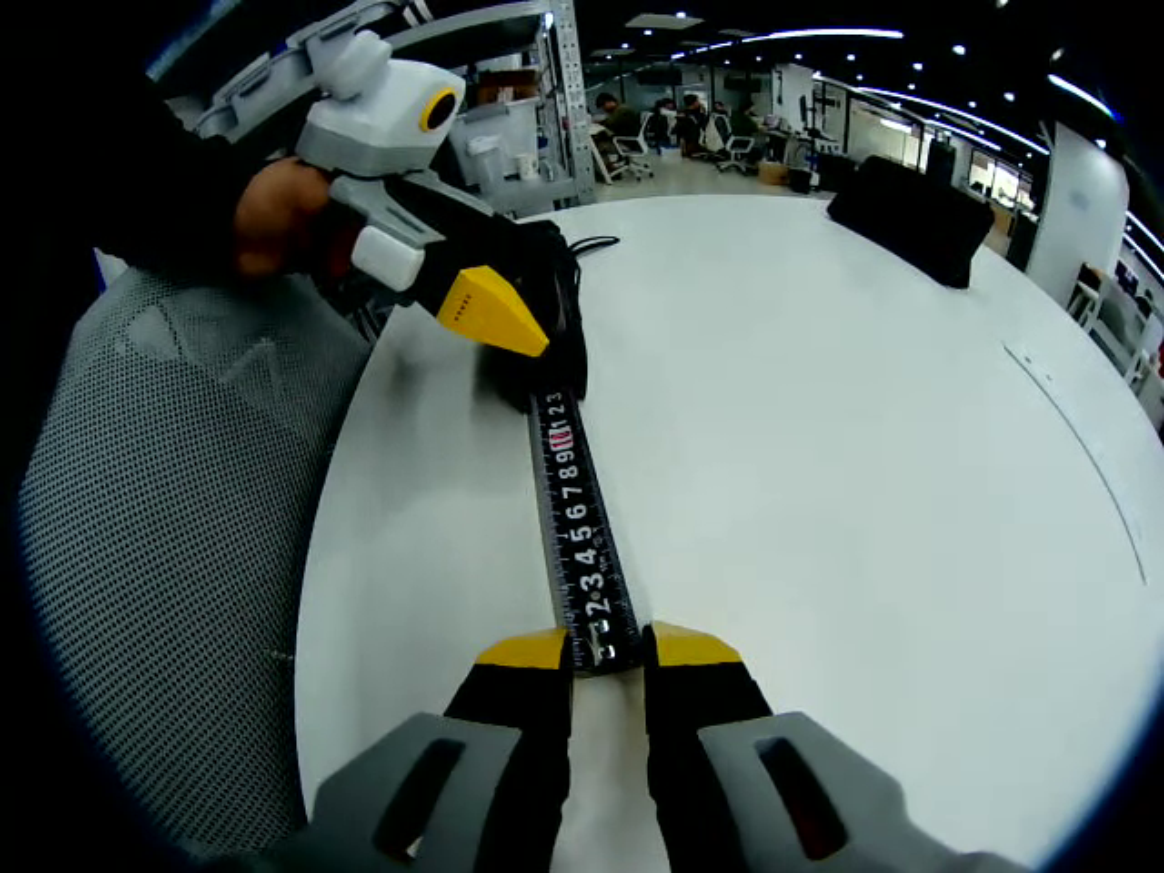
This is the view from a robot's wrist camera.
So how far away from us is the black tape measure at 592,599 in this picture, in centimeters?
12.0 cm
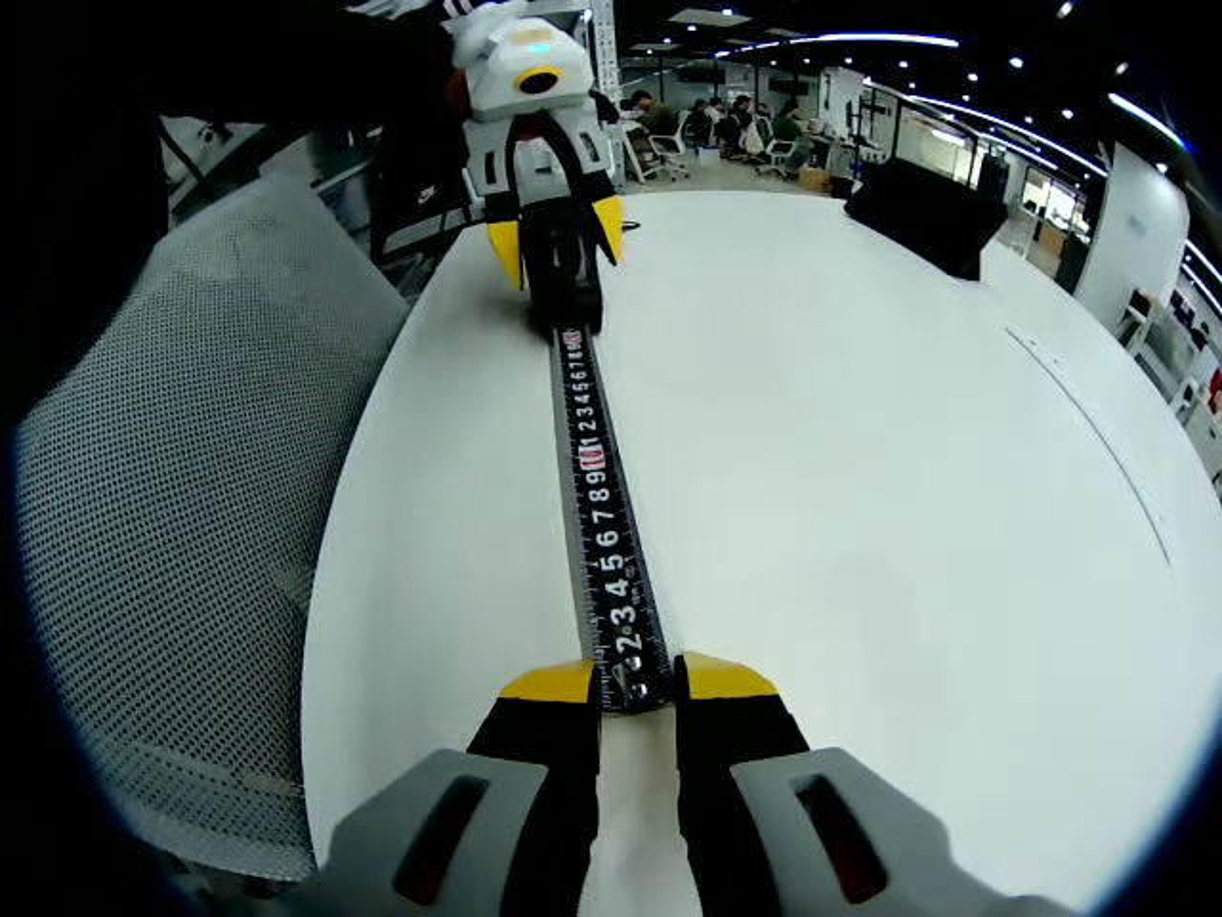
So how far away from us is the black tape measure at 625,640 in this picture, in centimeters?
12.0 cm
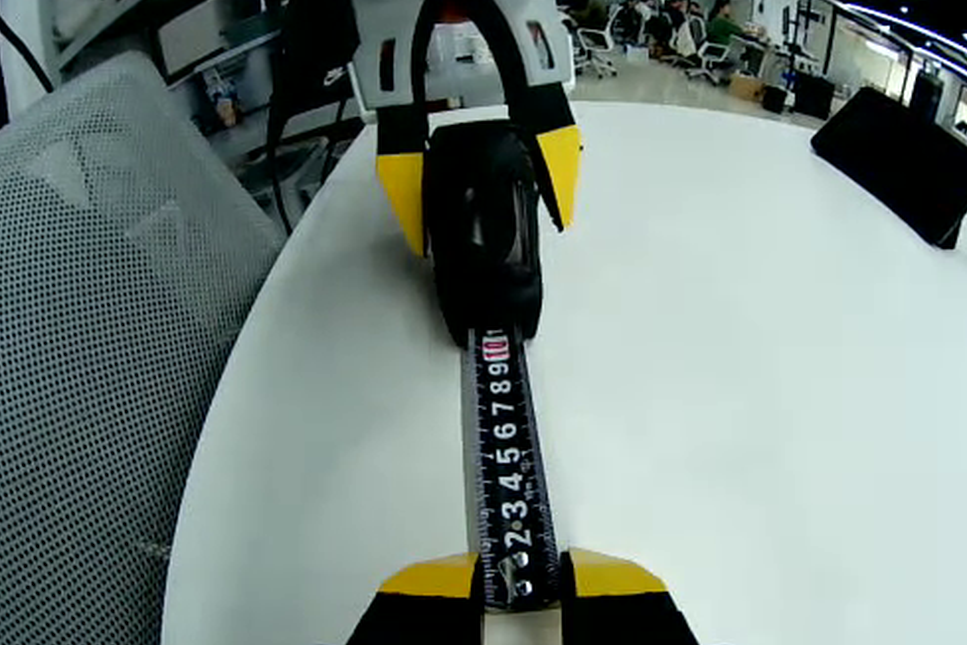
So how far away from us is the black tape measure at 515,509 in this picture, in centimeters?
12.4 cm
